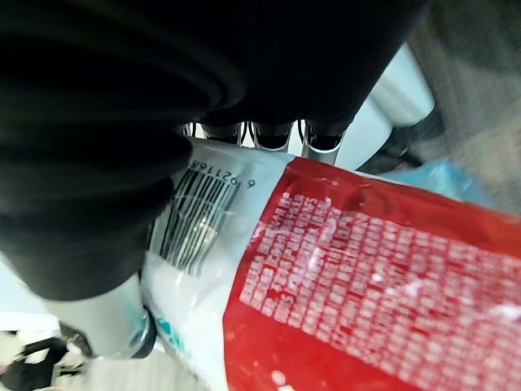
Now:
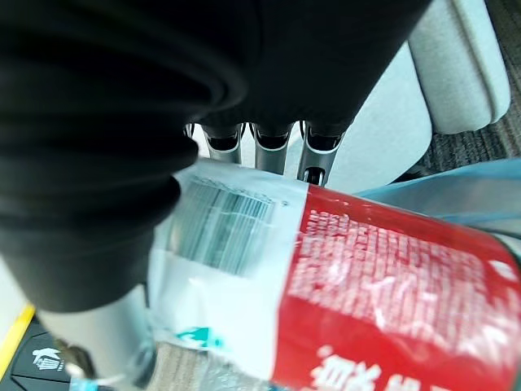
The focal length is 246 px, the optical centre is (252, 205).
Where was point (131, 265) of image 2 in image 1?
on the gripper
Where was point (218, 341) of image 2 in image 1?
moved
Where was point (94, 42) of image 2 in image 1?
on the gripper
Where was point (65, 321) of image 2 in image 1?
on the gripper
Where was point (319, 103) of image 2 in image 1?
on the gripper
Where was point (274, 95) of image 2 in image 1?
on the gripper
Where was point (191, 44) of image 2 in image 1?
on the gripper
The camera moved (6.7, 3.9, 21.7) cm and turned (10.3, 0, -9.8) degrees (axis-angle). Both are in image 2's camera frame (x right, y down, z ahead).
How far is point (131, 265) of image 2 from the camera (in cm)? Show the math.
Same point in image 1: it moves with the camera, so can't triangulate
Estimated depth ≈ 5.9 cm
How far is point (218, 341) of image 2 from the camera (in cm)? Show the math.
Same point in image 1: it moved, so can't triangulate
Estimated depth ≈ 7.2 cm
